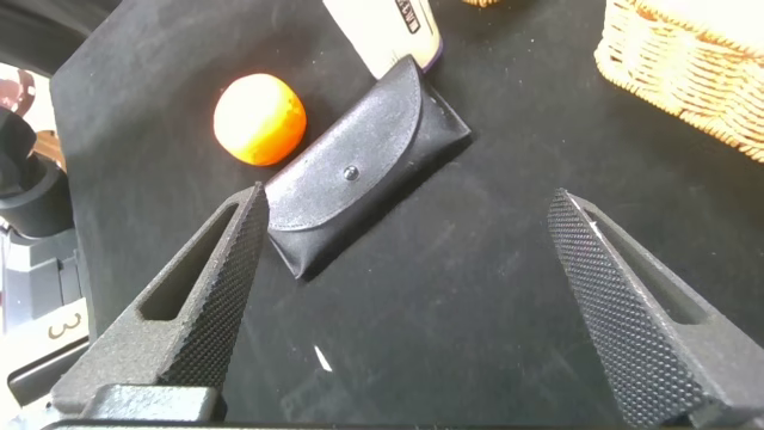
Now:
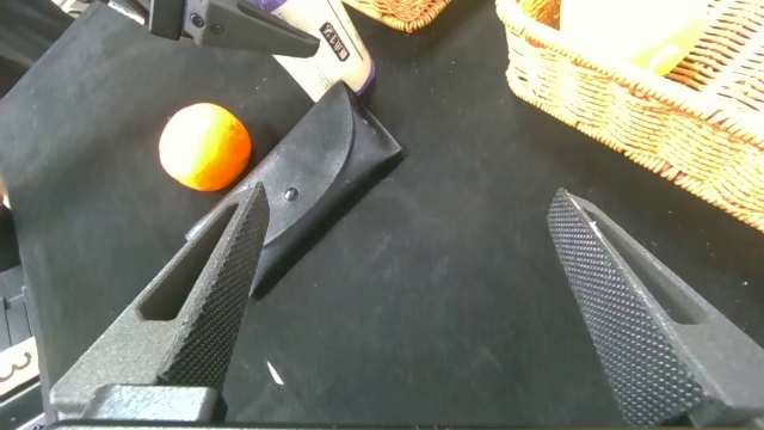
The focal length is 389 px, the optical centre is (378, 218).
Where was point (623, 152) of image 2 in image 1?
[739, 146]
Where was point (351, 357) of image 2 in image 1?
[406, 349]
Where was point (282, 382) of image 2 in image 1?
[330, 369]
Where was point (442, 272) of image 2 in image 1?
[511, 267]
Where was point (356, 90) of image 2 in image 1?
[422, 66]
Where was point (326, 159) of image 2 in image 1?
[390, 138]
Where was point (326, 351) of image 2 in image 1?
[379, 341]
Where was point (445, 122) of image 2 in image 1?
[521, 104]
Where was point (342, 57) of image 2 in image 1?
[412, 29]
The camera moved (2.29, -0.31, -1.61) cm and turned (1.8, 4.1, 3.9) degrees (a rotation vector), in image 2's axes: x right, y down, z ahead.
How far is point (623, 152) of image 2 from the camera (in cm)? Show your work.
In image 1: (739, 146)
Lens distortion: small
With the camera's turn undone = (739, 146) rotated by (-1.8, -4.1, -3.9) degrees = (684, 141)
Parallax in x = 684 - 623 = 61 px
Pixels from centre = 684 - 378 = 306 px
Depth = (focal length · move right - pixels from centre · move ahead) / parallax = (389 · 2.29 - 306 · (-1.61)) / 61 = (890.81 - (-492.66)) / 61 = 1383.47 / 61 = 22.7 cm
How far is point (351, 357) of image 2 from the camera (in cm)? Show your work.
In image 1: (406, 349)
Lens distortion: small
With the camera's turn undone = (406, 349) rotated by (-1.8, -4.1, -3.9) degrees = (388, 361)
Parallax in x = 388 - 351 = 37 px
Pixels from centre = 388 - 378 = 10 px
Depth = (focal length · move right - pixels from centre · move ahead) / parallax = (389 · 2.29 - 10 · (-1.61)) / 37 = (890.81 - (-16.1)) / 37 = 906.91 / 37 = 24.5 cm
